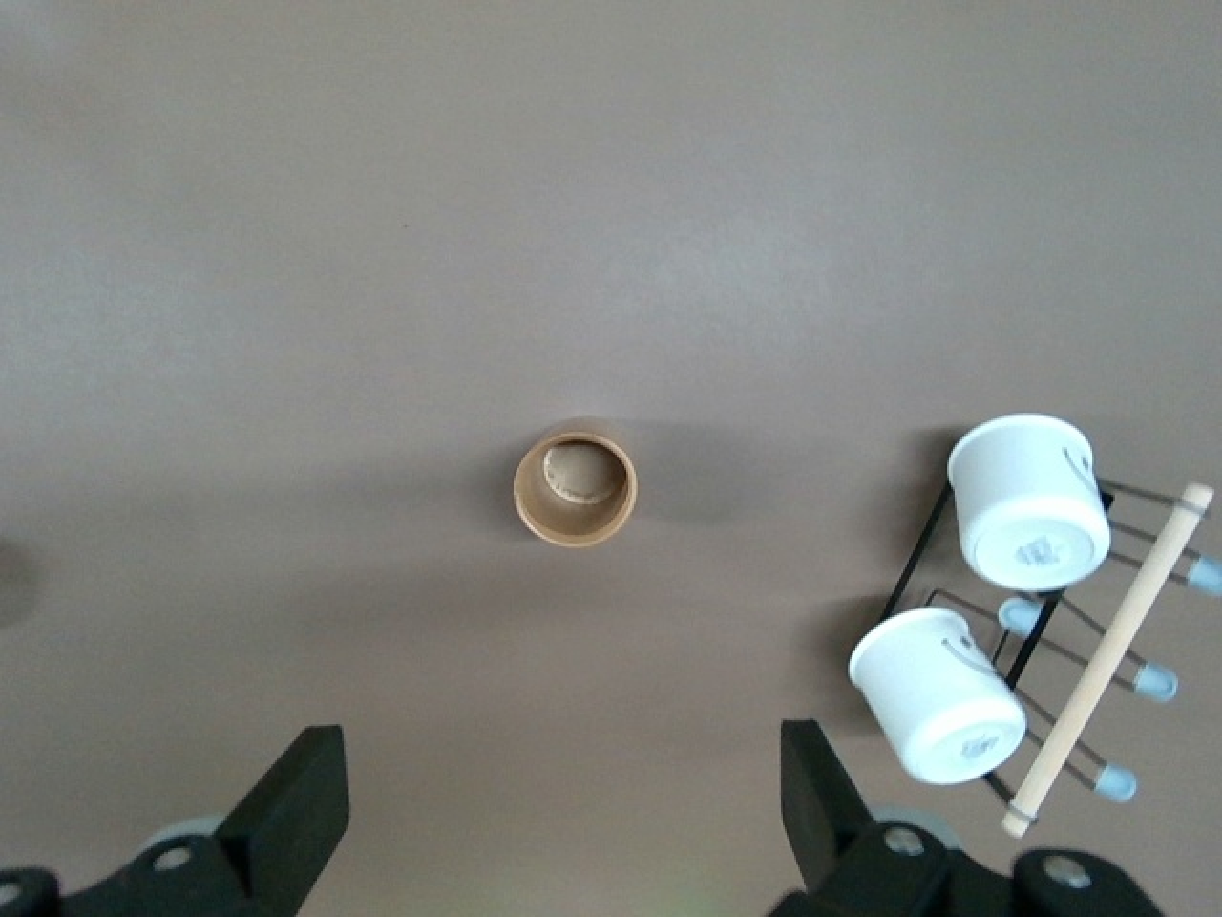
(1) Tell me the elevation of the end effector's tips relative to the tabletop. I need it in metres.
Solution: To bring its tips level with the tabletop, the hand must descend 0.455 m.
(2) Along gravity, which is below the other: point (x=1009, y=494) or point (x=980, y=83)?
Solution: The one that's lower is point (x=980, y=83).
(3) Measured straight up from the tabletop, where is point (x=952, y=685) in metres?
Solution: Point (x=952, y=685) is 0.153 m above the tabletop.
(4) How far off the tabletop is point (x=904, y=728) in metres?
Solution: Relative to the tabletop, the height of point (x=904, y=728) is 0.151 m.
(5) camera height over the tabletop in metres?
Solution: The camera is 0.607 m above the tabletop.
